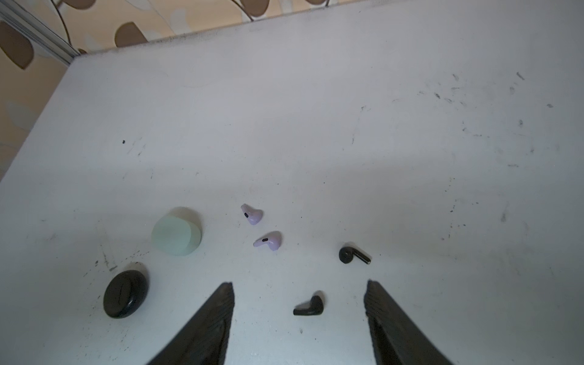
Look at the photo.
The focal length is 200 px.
The object referred to as the closed mint case @ <176, 231> is roughly 6.2 cm long.
The closed black case @ <125, 293> and the closed mint case @ <176, 231> are 8.7 cm apart.
